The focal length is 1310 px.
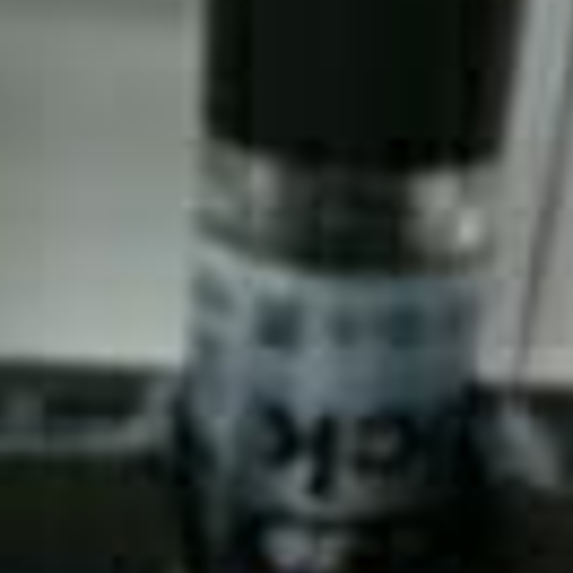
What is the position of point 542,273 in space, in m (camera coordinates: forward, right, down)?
(0.133, 0.026, -0.001)

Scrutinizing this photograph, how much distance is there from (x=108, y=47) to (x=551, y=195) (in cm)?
4.9

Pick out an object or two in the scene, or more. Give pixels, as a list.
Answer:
- slim black pen (360, 160)

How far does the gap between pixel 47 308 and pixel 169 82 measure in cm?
3.3

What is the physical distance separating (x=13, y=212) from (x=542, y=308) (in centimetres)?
6.0

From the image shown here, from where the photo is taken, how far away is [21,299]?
0.154 m

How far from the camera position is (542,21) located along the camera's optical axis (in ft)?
0.400

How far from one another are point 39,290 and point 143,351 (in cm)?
1.4

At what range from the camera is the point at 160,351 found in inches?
6.14

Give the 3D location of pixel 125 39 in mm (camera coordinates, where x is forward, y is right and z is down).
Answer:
(138, -17, -26)

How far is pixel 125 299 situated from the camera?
15.3cm

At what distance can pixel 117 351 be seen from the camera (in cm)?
15.7

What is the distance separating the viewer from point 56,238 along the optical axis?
0.149 metres

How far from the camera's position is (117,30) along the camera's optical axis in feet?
0.453

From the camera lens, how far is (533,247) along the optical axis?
5.19 inches
